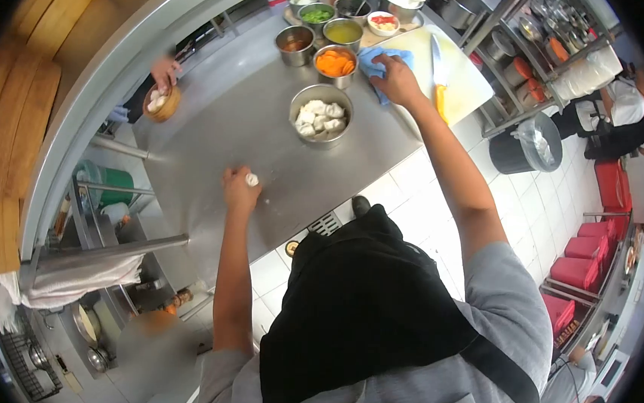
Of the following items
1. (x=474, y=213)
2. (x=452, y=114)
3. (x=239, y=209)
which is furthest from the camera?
(x=452, y=114)

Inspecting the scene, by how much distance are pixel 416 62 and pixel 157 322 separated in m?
1.613

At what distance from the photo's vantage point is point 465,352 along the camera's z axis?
0.151 meters

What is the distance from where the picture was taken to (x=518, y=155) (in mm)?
1336

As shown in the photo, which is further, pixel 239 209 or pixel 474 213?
pixel 239 209

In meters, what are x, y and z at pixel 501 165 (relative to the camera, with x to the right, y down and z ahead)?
(1.349, -0.271, 1.341)

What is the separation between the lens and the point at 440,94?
56.9 centimetres

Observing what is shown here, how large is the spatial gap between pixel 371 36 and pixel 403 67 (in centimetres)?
34.4

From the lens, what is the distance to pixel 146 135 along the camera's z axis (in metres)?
0.618

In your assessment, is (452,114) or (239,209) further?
(452,114)

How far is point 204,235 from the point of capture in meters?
0.619

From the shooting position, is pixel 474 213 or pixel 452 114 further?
pixel 452 114

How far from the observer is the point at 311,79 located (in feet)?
2.183

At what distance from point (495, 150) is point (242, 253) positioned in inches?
70.41

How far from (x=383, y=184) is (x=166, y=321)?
148.7cm

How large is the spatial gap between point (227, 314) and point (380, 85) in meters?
0.534

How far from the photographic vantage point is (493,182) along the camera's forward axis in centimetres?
134.3

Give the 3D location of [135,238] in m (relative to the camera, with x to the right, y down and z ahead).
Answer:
(-1.117, 0.219, 1.041)

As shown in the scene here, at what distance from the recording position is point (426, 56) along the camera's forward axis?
576 millimetres

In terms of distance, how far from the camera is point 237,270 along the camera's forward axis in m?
0.432

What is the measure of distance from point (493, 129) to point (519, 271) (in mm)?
1484

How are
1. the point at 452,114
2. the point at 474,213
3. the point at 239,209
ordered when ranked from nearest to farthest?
1. the point at 474,213
2. the point at 239,209
3. the point at 452,114

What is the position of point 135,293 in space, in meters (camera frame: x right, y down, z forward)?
(-1.129, 0.557, 0.985)
